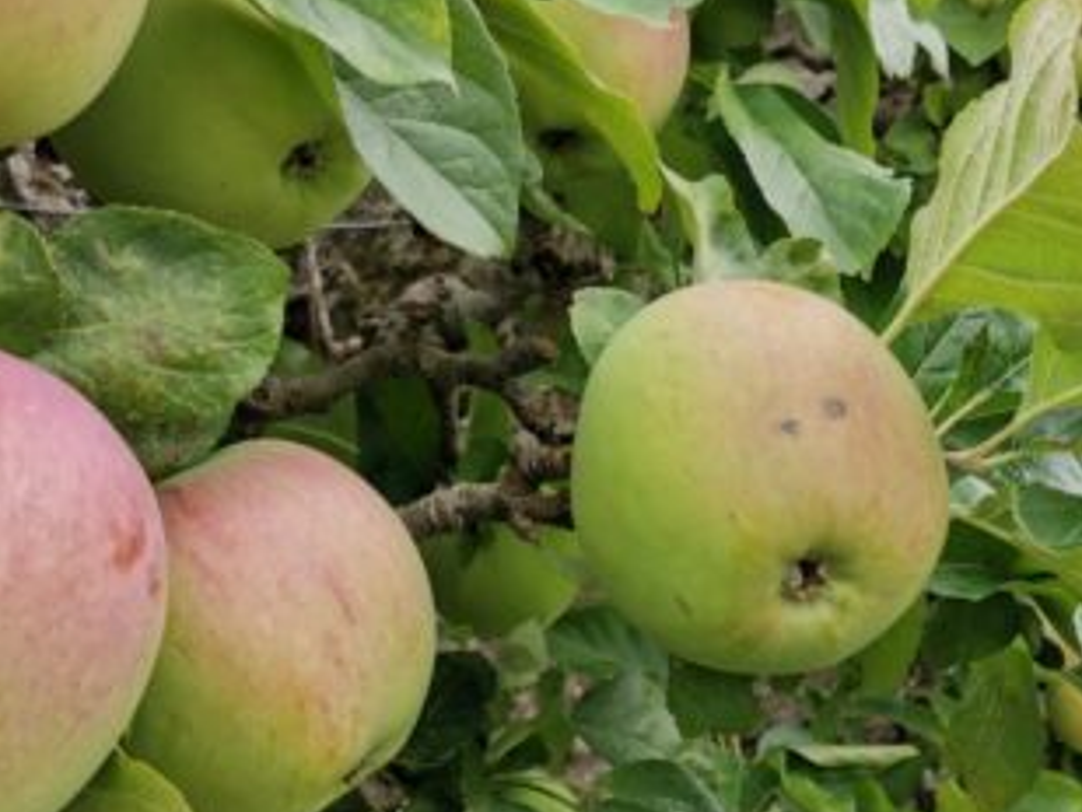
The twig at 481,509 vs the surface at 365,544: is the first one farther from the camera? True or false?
True.
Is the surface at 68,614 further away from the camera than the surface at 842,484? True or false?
False.
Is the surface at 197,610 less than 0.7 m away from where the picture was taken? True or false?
True.
